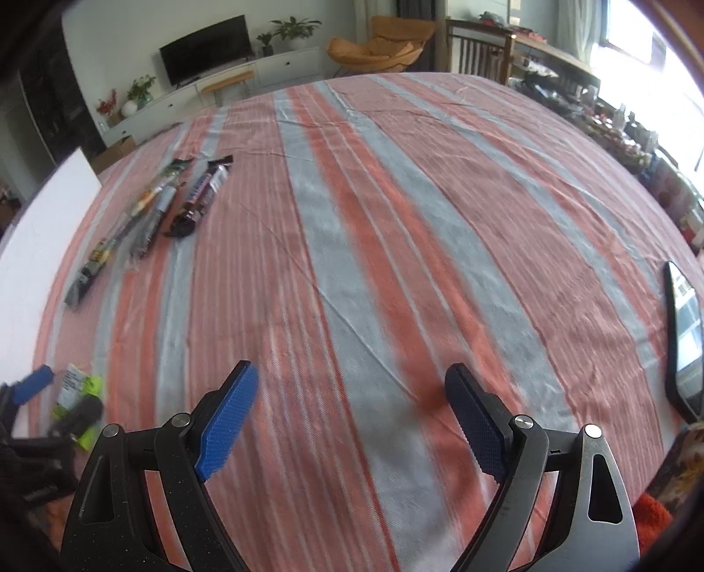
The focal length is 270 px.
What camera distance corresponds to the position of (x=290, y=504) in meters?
0.09

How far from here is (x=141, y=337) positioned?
0.14 m

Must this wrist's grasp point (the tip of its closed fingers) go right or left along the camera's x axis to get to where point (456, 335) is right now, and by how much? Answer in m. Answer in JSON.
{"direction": "right", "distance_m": 0.053}

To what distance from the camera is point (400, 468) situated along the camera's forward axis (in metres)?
0.10

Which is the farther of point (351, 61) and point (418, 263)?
point (351, 61)

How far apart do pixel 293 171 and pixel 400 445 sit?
0.731ft

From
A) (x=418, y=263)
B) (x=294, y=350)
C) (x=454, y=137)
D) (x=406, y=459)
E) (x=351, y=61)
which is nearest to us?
(x=406, y=459)

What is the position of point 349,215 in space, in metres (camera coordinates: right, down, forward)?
(0.001, -0.052, 0.183)

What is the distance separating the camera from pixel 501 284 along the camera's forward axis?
0.14 metres

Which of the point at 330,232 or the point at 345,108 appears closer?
the point at 330,232

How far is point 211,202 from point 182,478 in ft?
0.74

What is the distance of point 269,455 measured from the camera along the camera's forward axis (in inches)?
4.11

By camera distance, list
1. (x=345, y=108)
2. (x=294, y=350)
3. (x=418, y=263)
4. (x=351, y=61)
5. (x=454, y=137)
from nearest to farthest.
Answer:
(x=294, y=350)
(x=418, y=263)
(x=454, y=137)
(x=345, y=108)
(x=351, y=61)

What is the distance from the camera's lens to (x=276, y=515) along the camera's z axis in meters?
0.09

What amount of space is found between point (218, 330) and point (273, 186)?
132 millimetres

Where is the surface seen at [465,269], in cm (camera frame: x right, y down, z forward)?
(6.9, -1.3, 15.0)

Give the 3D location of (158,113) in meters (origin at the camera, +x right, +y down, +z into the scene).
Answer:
(-1.834, -1.716, 1.713)

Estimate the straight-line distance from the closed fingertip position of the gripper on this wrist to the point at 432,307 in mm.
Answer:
52

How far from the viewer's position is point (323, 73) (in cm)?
198.9

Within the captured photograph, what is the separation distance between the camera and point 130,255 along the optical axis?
19.0 centimetres

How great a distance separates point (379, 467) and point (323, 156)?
0.25 meters

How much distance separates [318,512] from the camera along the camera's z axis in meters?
0.09

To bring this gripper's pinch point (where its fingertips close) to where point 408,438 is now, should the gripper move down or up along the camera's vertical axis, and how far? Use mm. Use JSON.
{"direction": "down", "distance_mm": 28}

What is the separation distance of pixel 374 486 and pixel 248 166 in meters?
0.28

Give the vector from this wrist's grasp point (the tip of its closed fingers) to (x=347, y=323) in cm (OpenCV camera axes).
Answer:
(-0.1, -2.0, 0.9)

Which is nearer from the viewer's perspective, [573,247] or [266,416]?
[266,416]

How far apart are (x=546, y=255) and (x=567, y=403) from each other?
3.97 inches
